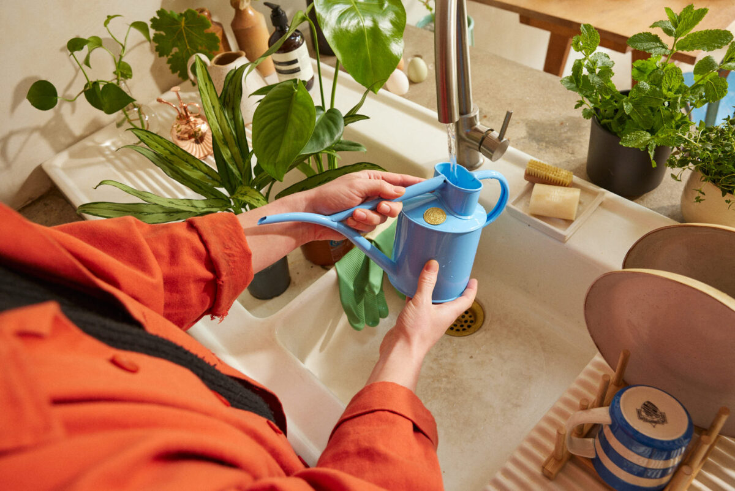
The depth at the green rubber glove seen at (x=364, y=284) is 885 mm.
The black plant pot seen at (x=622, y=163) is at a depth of 824 mm.
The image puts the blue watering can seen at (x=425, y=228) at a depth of 644 mm.
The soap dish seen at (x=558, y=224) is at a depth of 828 mm.
